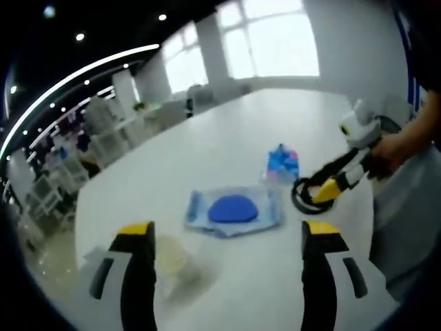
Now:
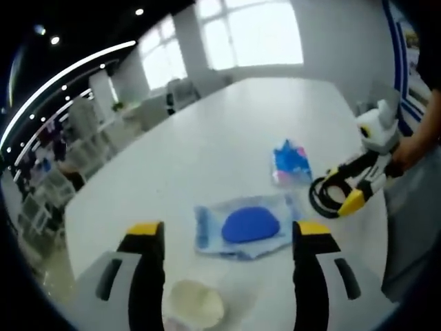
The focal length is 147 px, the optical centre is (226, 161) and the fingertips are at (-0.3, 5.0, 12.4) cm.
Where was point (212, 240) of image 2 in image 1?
[199, 217]
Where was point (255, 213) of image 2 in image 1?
[239, 201]
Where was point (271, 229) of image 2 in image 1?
[249, 215]
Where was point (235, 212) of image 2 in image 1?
[222, 198]
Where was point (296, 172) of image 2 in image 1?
[282, 170]
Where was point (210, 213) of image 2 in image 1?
[202, 196]
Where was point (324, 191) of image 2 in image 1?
[306, 189]
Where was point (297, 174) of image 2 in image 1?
[283, 172]
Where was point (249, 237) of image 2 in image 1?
[229, 219]
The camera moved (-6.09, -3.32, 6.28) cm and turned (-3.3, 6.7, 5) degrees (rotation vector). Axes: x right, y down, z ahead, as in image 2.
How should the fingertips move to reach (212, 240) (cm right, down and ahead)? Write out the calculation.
Same point in image 1: (199, 217)
Lens distortion: too large to triangulate
Estimated depth ≈ 24.8 cm
Right of the camera ≈ -2.6 cm
Down from the camera ≈ 14.9 cm
Offset = (right, down, depth) − fingertips = (-2.6, 14.9, 24.8) − (-0.3, 5.0, 12.4) = (-2.3, 9.9, 12.4) cm
Between the fingers? no
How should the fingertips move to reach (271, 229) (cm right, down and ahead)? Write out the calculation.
Same point in image 1: (249, 215)
Lens distortion: too large to triangulate
Estimated depth ≈ 24.2 cm
Right of the camera ≈ 8.3 cm
Down from the camera ≈ 12.6 cm
Offset = (right, down, depth) − fingertips = (8.3, 12.6, 24.2) − (-0.3, 5.0, 12.4) = (8.6, 7.6, 11.8) cm
Between the fingers? no
